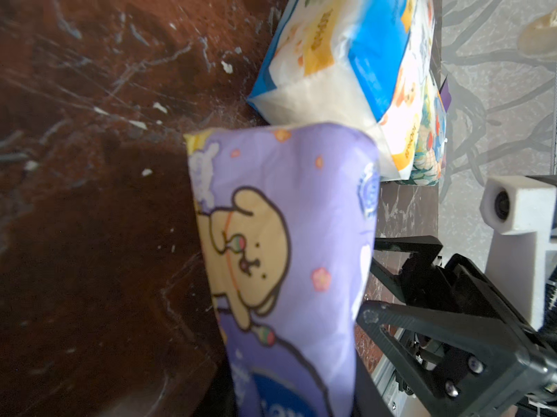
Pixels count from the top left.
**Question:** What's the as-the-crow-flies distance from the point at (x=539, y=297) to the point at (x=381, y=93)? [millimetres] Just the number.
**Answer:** 158

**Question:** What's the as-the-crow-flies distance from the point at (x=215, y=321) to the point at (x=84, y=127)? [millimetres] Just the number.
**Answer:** 95

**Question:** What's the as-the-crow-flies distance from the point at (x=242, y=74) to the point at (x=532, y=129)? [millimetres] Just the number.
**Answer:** 694

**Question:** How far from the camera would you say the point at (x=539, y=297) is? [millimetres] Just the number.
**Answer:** 133

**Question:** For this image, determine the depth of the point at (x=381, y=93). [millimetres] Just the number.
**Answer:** 97

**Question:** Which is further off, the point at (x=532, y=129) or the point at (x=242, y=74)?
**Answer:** point at (x=532, y=129)

